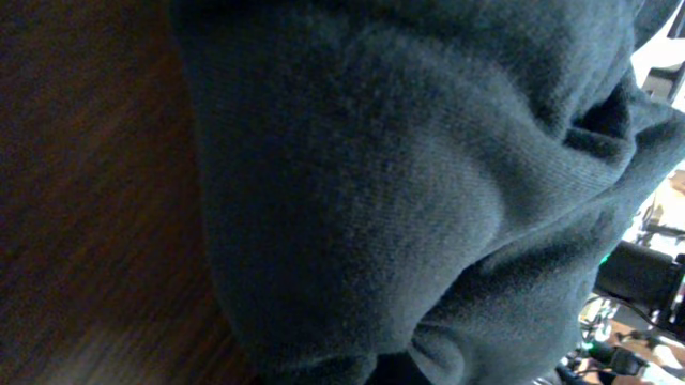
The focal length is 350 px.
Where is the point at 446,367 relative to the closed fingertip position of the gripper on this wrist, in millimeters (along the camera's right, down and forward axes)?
(30, 16, 4)

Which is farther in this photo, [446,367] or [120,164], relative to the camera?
[446,367]

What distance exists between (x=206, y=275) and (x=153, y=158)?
0.096 feet

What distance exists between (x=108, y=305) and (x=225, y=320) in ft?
0.090

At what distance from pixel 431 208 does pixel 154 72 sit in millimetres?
55

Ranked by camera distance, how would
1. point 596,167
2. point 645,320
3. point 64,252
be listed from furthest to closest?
point 645,320
point 596,167
point 64,252

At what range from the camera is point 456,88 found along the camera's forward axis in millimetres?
62

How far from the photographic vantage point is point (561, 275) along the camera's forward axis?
0.312 feet

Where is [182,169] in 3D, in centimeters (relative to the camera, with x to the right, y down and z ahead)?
(-3.2, -0.5, 6.8)

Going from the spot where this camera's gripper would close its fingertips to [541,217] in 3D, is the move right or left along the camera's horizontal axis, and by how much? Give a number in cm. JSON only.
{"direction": "right", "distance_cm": 4.6}

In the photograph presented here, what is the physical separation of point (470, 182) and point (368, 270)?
2.6cm

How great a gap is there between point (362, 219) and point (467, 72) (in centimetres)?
3.3

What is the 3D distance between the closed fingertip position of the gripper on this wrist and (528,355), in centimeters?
6.0

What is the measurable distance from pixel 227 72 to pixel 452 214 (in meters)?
0.049

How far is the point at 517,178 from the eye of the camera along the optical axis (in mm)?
72

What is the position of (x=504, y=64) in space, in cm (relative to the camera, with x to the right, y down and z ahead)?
(3.1, -2.5, 6.6)

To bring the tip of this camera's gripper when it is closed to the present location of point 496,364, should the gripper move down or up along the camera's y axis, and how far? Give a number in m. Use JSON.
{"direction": "down", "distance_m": 0.019}

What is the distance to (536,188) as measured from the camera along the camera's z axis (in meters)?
0.074

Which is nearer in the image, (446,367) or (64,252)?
(64,252)

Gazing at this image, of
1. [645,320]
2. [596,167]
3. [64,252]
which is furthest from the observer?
[645,320]

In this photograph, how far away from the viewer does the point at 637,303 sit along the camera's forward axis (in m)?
0.329

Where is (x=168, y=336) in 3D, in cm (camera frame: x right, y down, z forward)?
(-3.9, 3.2, 7.6)

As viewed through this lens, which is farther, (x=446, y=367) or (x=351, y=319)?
(x=446, y=367)

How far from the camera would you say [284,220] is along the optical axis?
6.3 cm

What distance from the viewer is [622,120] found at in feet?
0.281

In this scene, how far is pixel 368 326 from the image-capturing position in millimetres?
66

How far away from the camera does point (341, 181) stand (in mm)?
60
